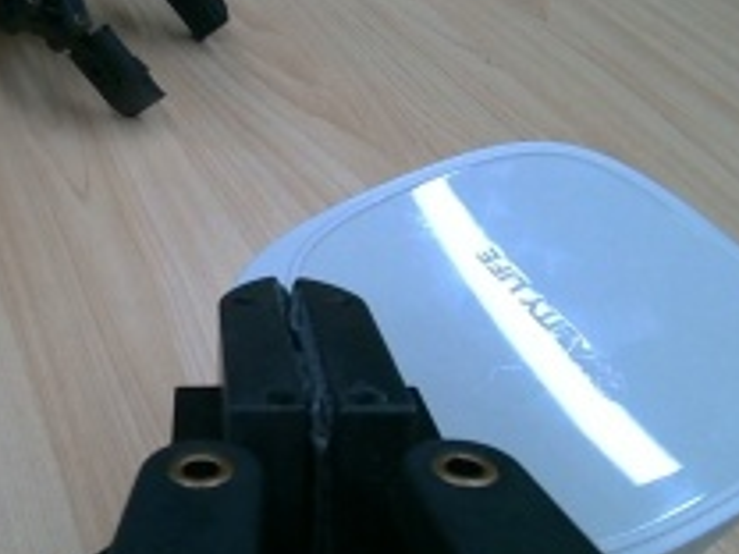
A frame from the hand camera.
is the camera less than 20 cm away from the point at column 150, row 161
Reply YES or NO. NO
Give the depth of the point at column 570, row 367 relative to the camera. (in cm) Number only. 13.0
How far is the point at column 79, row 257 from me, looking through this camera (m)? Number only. 0.279
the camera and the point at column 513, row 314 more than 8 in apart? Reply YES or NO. NO
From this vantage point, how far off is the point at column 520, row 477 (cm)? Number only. 7.3
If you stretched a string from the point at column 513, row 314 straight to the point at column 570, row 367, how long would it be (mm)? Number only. 15
